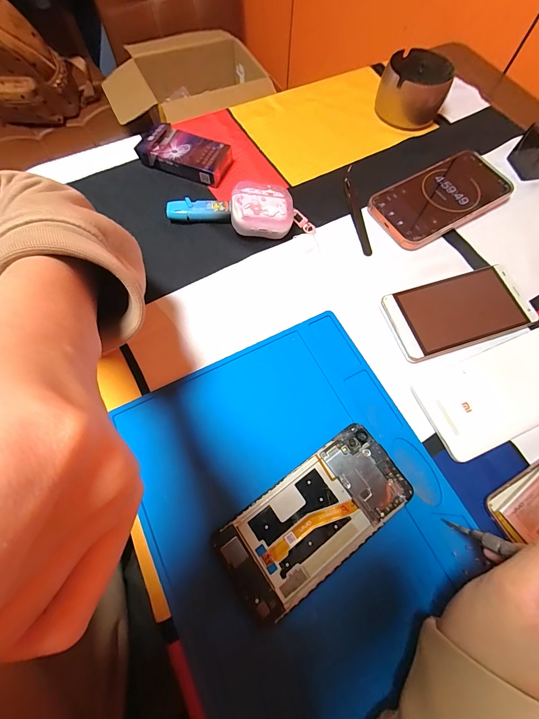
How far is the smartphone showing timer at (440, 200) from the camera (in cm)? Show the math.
Edge pixels: (381, 228), (495, 169)
True span across the line of sight ≈ 15.0 cm
Apparent span = √((495 - 381)² + (228 - 169)²) = 128 px
Focal length ≈ 300 px
Distance from the camera = focal length · true span / apparent span = 300 · 15.0 / 128 = 35.2 cm
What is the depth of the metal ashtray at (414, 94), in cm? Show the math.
Edge pixels: (429, 50), (396, 128)
True span across the line of sight ≈ 11.2 cm
Apparent span = √((429 - 396)² + (128 - 50)²) = 85 px
Distance from the camera = focal length · true span / apparent span = 300 · 11.2 / 85 = 39.5 cm
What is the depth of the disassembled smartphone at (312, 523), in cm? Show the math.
Edge pixels: (235, 590), (392, 460)
True span across the line of sight ≈ 15.6 cm
Apparent span = √((392 - 235)² + (590 - 460)²) = 204 px
Distance from the camera = focal length · true span / apparent span = 300 · 15.6 / 204 = 22.9 cm
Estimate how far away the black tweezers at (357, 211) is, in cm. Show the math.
Edge pixels: (347, 168), (369, 257)
True span across the line of sight ≈ 10.4 cm
Apparent span = √((369 - 347)² + (257 - 168)²) = 92 px
Distance from the camera = focal length · true span / apparent span = 300 · 10.4 / 92 = 33.9 cm
